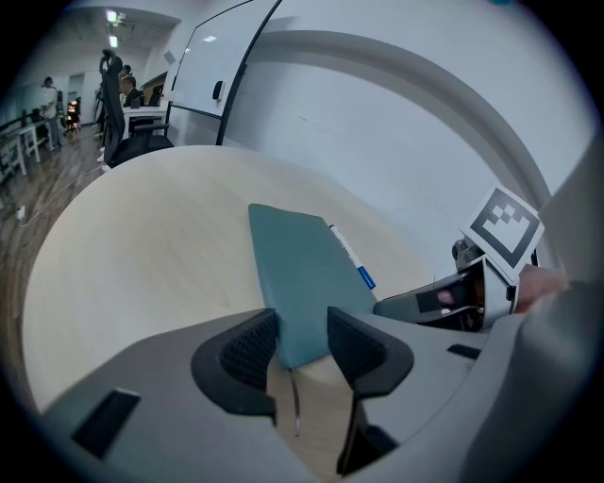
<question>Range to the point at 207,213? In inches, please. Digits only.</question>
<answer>7.3</answer>
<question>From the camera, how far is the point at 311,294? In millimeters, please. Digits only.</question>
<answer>148</answer>
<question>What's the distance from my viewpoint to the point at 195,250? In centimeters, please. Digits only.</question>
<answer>13.9</answer>
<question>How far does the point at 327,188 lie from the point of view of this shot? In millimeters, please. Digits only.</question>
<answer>564</answer>
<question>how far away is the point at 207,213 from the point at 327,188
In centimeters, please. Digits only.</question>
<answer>48.3</answer>
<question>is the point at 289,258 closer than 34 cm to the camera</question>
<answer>Yep.</answer>
